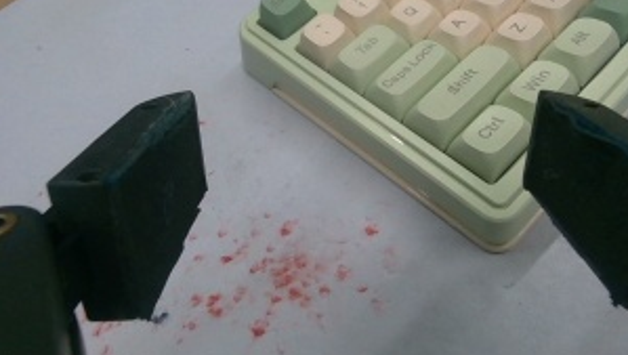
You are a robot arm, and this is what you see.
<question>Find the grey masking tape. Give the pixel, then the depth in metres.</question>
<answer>No grey masking tape in view, so I can't say.</answer>
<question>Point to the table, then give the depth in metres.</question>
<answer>(55, 74), 0.275 m</answer>
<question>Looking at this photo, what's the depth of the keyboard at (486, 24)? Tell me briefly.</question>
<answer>Depth: 0.158 m.</answer>
